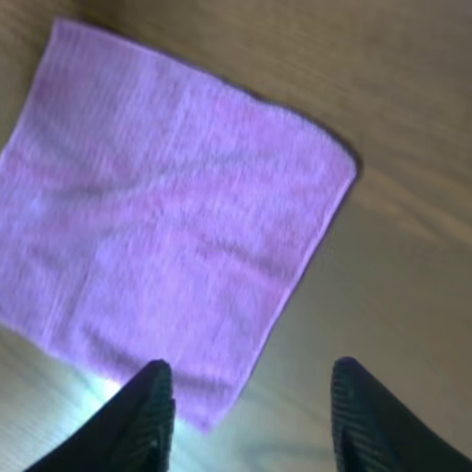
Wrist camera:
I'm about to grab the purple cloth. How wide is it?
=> 30.0 centimetres
